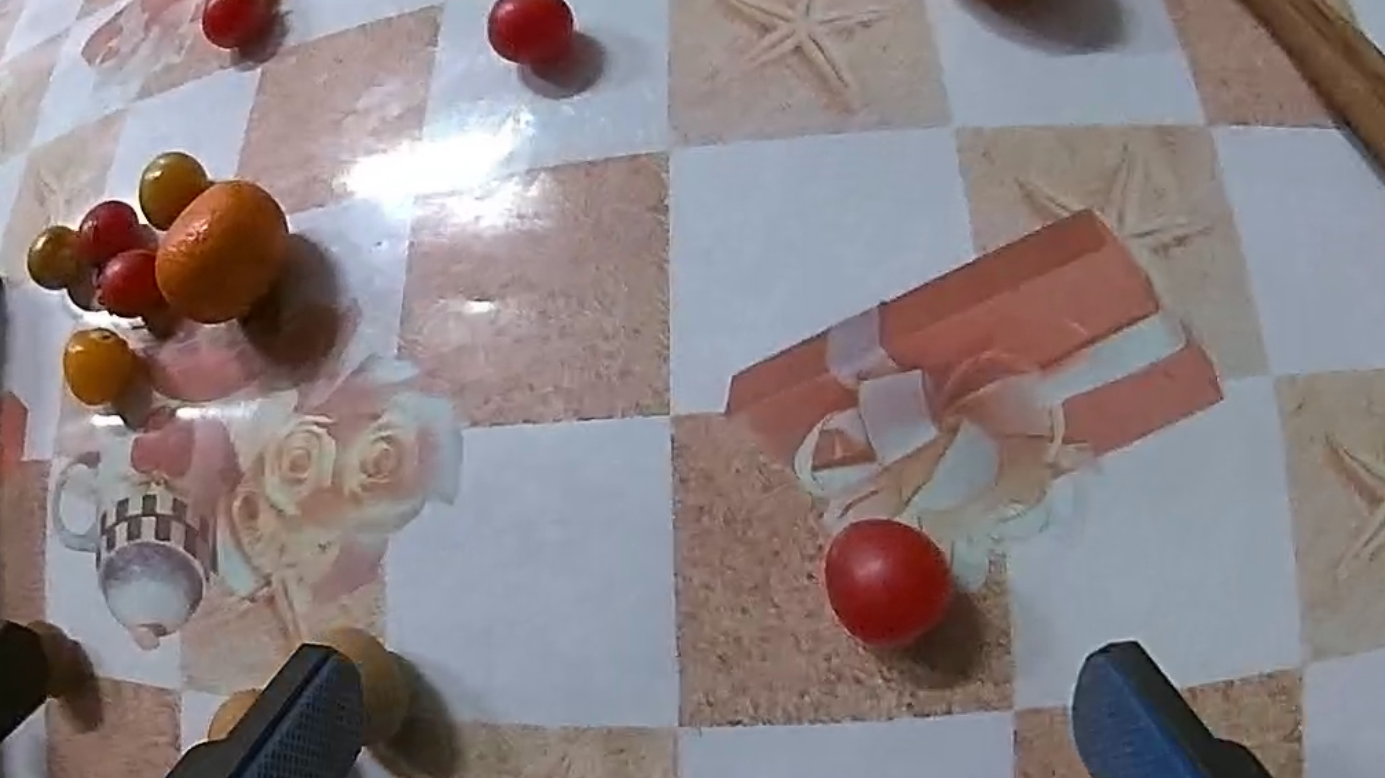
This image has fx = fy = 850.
The physical width of the red cherry tomato seen at (885, 575) comes out to 0.9 inches.
Relative to the camera, the red cherry tomato seen at (885, 575) sits at a depth of 5.6 inches.
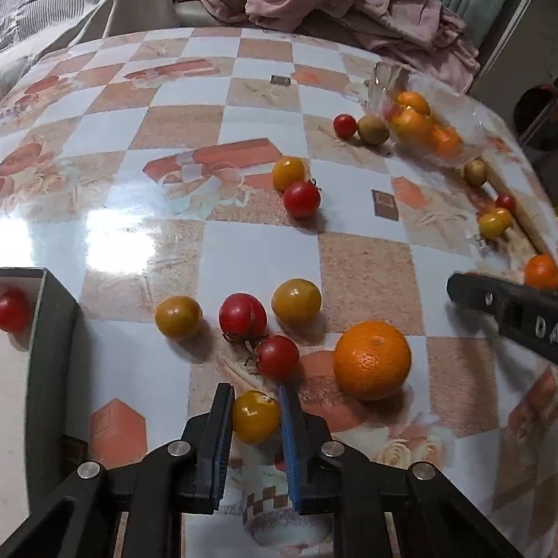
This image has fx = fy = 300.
The physical width of the red tomato seen at (277, 352) comes out to 0.8 inches.
Relative to the camera, the yellow tomato seen at (255, 411) sits at a depth of 4.4 inches.
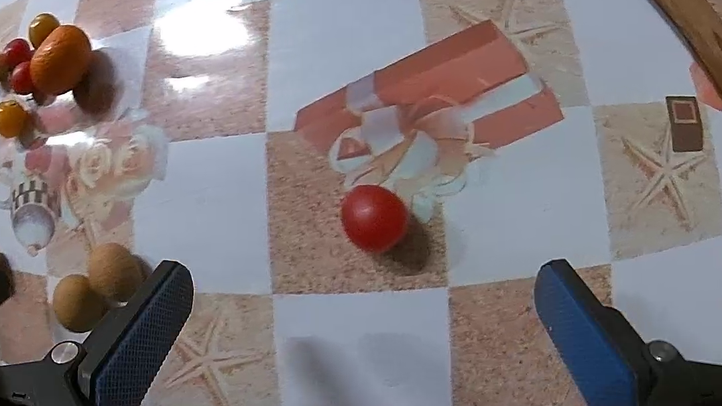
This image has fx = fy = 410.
Relative to the camera, the red cherry tomato seen at (373, 215) sits at a depth of 5.1 inches.
